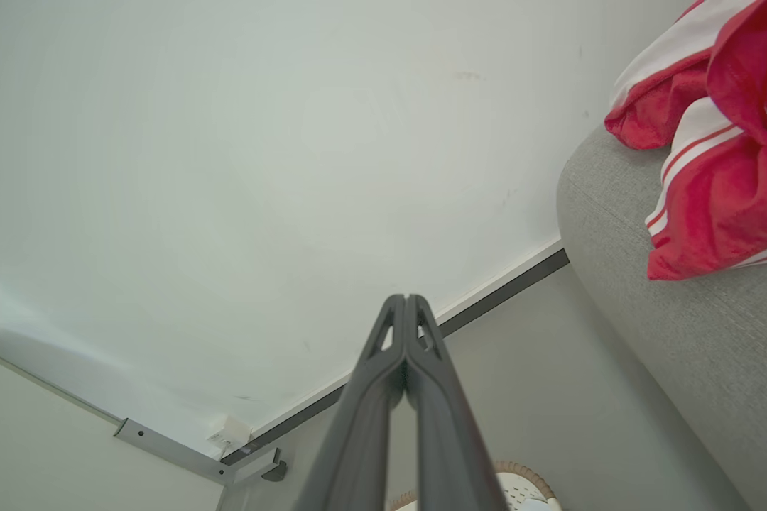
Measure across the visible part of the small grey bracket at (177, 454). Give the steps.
Physical size ~ 30.5 cm
Endpoints: (120, 427), (234, 481)
Apparent size = sqrt((234 - 120)**2 + (481 - 427)**2) = 126 px
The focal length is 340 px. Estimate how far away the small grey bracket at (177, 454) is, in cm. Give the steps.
Depth = focal length * physical size / apparent size = 340 * 30.5 / 126 = 82.3 cm
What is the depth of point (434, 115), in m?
0.571
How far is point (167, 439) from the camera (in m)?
0.823
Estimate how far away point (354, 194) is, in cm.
64.2
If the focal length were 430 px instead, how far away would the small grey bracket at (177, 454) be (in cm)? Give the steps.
Depth = focal length * physical size / apparent size = 430 * 30.5 / 126 = 104.1 cm
